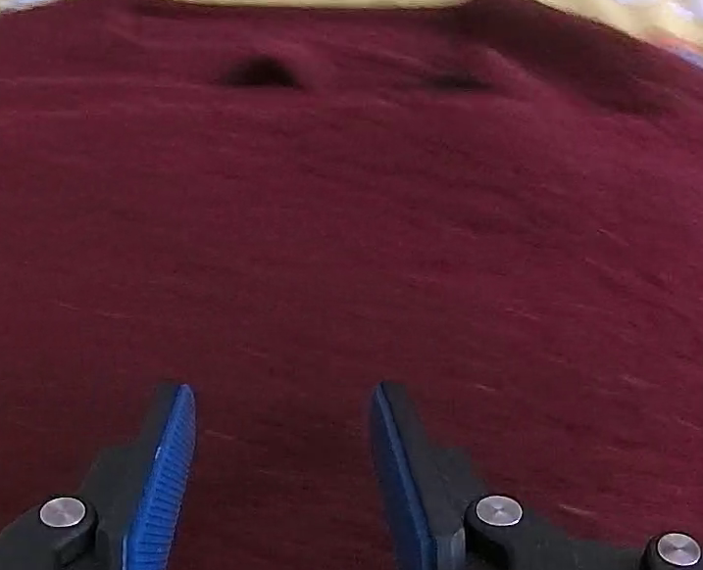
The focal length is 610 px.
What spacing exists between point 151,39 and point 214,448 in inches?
6.84

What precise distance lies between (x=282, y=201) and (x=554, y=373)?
89mm

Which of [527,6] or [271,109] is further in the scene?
[527,6]

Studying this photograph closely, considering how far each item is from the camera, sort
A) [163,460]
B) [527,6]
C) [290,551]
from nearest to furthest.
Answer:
[163,460] → [290,551] → [527,6]

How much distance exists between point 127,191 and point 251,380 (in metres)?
0.075

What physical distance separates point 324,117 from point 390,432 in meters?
0.115

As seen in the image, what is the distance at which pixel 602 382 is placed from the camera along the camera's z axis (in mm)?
148

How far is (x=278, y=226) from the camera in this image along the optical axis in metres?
0.167

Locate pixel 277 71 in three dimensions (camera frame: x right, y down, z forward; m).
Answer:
(-0.026, -0.077, 0.206)

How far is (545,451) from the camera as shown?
140 millimetres

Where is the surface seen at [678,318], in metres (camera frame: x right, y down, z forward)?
(0.094, 0.011, 0.155)

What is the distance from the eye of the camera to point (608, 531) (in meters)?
0.130

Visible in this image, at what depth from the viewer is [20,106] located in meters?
0.207

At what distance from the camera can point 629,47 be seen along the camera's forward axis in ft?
0.667

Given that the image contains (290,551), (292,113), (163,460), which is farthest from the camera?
(292,113)

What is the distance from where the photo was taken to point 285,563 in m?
0.123

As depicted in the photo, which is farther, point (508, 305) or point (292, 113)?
point (292, 113)

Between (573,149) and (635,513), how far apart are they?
11.3cm

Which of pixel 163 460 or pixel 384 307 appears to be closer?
pixel 163 460

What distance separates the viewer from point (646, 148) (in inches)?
7.21

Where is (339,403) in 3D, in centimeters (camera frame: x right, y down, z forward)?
(-0.3, 2.8, 14.2)

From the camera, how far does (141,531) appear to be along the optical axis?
75 millimetres

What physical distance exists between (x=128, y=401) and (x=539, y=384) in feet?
0.340
